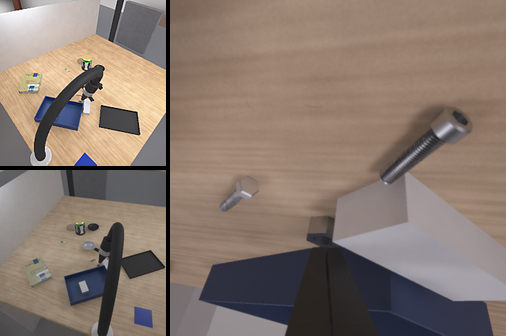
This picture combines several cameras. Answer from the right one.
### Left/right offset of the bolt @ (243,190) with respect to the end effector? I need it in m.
Roughly 0.038 m left for the bolt @ (243,190).

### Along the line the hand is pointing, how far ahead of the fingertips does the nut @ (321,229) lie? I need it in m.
Close to 0.013 m.

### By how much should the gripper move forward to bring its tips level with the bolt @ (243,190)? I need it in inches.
0.4 in from the fingertips.

